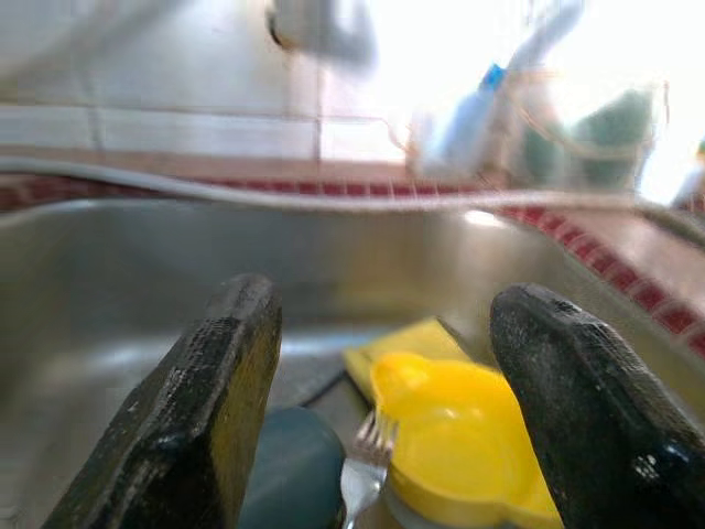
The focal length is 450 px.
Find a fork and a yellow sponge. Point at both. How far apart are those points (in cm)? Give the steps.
Fork: at (364, 476), depth ≈ 24.9 cm
Yellow sponge: at (424, 338), depth ≈ 38.8 cm
Difference across the image ≈ 7.7 cm
Depth difference = 38.8 − 24.9 = 13.9 cm
Distance = √(difference across the image² + depth difference²) = √(7.7² + 13.9²) = 15.9 cm
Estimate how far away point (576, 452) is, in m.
0.071
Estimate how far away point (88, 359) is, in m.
0.341
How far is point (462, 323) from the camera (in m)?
0.400
